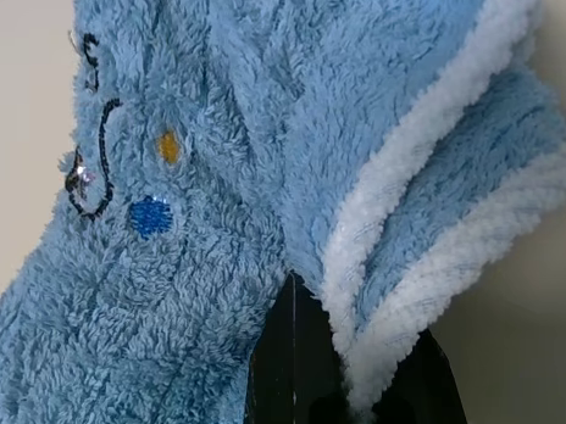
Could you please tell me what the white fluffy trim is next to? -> The white fluffy trim is along the edge of the blue fabric.
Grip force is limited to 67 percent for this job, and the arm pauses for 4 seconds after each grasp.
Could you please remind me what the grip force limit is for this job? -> The grip force limit is 67 percent.
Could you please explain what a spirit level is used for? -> A spirit level is used to check whether a surface is perfectly horizontal or vertical.
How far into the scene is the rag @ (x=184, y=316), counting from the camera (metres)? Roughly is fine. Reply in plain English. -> I'd estimate 0.12 metres.
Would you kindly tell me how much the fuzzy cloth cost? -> I can't tell from the photo.
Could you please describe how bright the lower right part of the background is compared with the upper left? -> The lower right of the background looks darker than the upper left.
